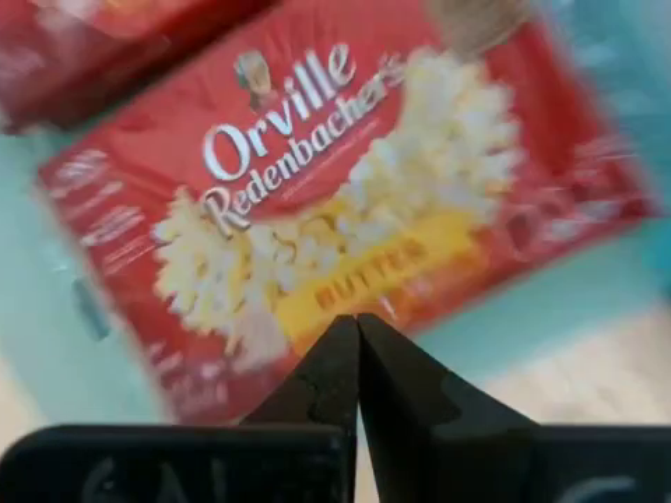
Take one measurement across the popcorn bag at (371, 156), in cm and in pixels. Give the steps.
Physical size: about 14.7 cm
Edges: (105, 290), (563, 61)
Apparent size = sqrt((563 - 105)^2 + (290 - 61)^2) = 512 px
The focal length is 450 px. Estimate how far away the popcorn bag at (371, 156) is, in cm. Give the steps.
Depth = focal length * physical size / apparent size = 450 * 14.7 / 512 = 12.9 cm
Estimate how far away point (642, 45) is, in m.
0.109
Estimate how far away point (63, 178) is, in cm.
14.4
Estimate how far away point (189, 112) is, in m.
0.137
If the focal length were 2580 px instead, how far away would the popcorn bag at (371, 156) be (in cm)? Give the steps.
Depth = focal length * physical size / apparent size = 2580 * 14.7 / 512 = 74.1 cm
